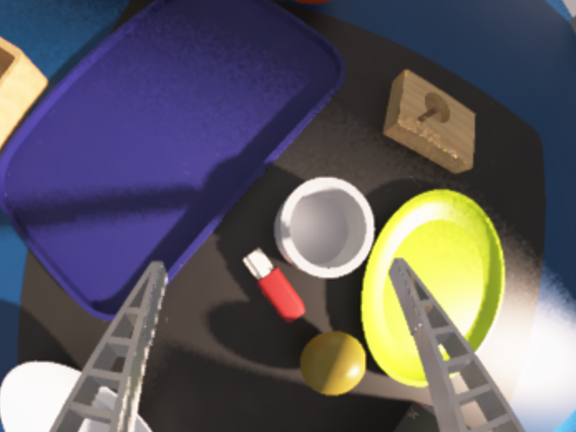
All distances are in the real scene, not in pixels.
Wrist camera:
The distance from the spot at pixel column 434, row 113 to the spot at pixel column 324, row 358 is 16.9 cm.
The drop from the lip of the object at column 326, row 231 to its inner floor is 2.5 cm.
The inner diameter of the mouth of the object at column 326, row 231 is 4.6 cm.
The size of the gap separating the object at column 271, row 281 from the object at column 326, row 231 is 0.7 cm.
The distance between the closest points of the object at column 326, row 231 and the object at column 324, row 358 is 3.5 cm.
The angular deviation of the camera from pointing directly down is 14 degrees.
